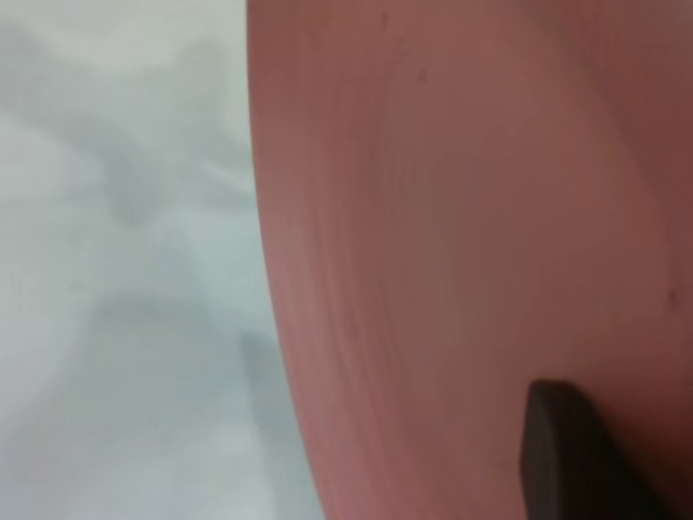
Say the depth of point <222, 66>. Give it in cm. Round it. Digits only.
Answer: 49
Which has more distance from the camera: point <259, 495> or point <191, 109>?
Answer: point <191, 109>
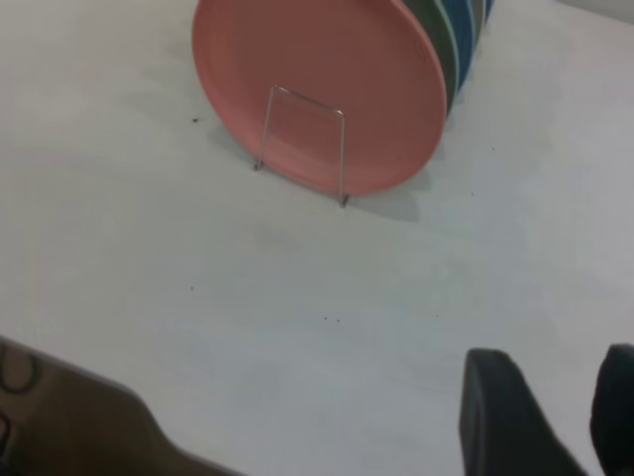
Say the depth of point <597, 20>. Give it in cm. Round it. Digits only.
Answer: 68
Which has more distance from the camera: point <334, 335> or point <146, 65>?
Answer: point <146, 65>
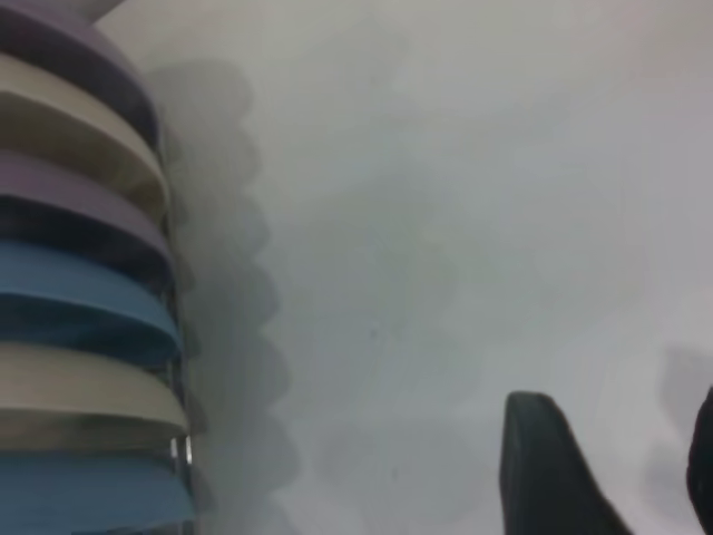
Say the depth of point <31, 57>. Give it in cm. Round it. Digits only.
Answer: 27
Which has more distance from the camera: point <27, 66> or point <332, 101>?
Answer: point <332, 101>
